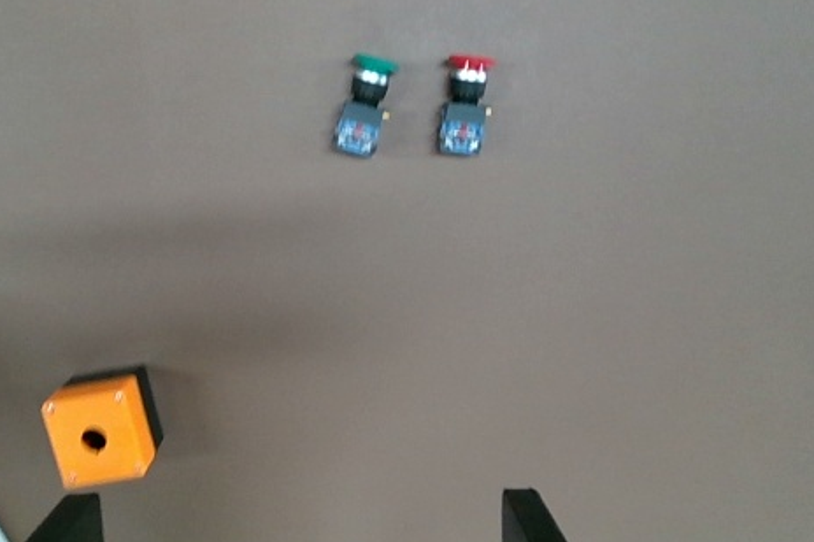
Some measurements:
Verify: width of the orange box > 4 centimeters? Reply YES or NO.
YES.
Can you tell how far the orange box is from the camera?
Depth: 57 centimeters.
